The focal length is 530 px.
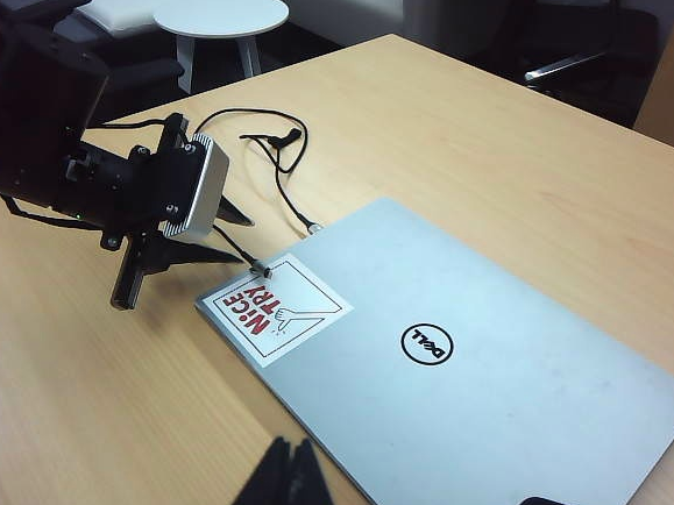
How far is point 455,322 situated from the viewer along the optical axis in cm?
42.5

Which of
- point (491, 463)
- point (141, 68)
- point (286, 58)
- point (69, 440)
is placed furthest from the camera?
point (286, 58)

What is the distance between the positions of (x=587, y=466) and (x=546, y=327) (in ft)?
0.38

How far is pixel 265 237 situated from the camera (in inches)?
21.06

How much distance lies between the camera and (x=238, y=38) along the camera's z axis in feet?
6.64

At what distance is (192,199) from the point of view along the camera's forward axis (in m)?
0.35

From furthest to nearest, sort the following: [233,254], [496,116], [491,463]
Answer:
[496,116] → [233,254] → [491,463]

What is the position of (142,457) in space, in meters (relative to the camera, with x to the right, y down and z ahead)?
(-0.132, 0.139, 0.362)

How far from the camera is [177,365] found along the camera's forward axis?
41.8 centimetres

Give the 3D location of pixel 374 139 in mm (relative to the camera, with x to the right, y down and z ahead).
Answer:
(48, -147, 686)

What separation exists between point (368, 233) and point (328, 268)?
2.43 inches

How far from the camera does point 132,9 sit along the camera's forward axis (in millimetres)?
2076

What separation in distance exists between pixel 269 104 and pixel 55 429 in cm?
51.9

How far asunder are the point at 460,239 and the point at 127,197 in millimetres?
314

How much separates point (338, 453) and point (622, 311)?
0.29 m

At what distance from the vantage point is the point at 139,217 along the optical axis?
0.40m

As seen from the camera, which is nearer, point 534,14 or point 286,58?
point 534,14

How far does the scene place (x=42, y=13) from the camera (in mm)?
1436

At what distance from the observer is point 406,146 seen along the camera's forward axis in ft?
2.21

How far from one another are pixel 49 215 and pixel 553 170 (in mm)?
566

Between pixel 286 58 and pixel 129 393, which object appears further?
pixel 286 58

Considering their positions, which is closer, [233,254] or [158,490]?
[158,490]

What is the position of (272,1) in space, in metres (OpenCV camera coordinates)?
(-0.261, -1.023, 2.178)
